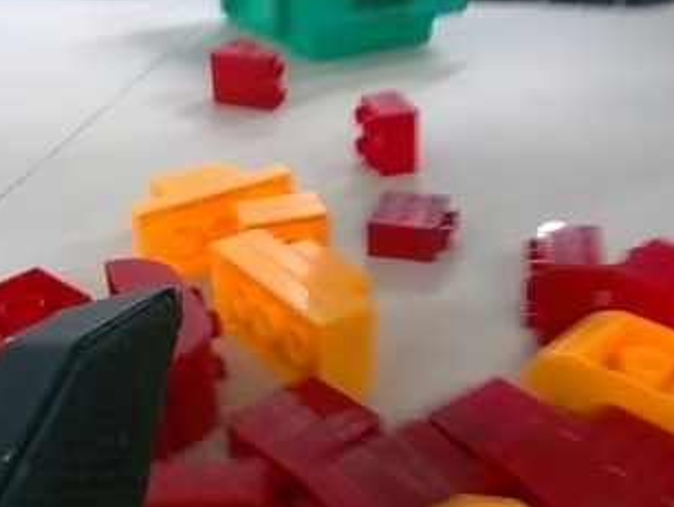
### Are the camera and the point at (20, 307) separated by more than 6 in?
Yes.

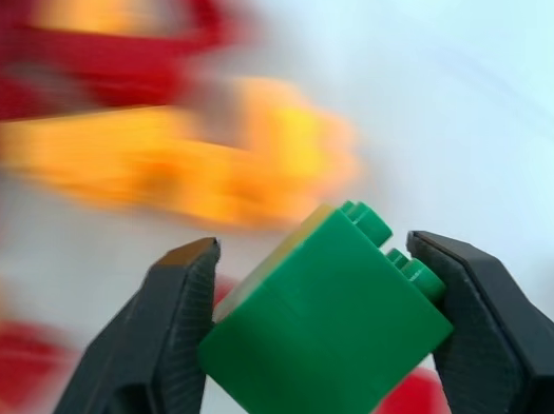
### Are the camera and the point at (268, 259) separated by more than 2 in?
Yes.

